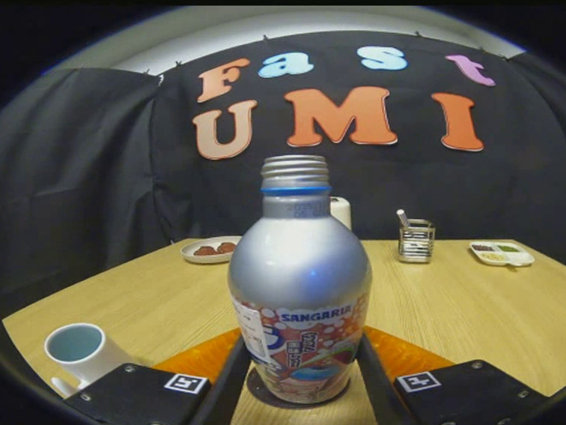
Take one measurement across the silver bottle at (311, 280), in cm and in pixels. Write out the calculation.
True size ≈ 5.2 cm
Opposite edges: (227, 270), (369, 287)
Size in pixels = √((369 - 227)² + (287 - 270)²) = 143 px
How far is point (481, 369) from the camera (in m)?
0.067
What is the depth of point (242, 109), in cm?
81.7
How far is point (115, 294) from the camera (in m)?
0.362
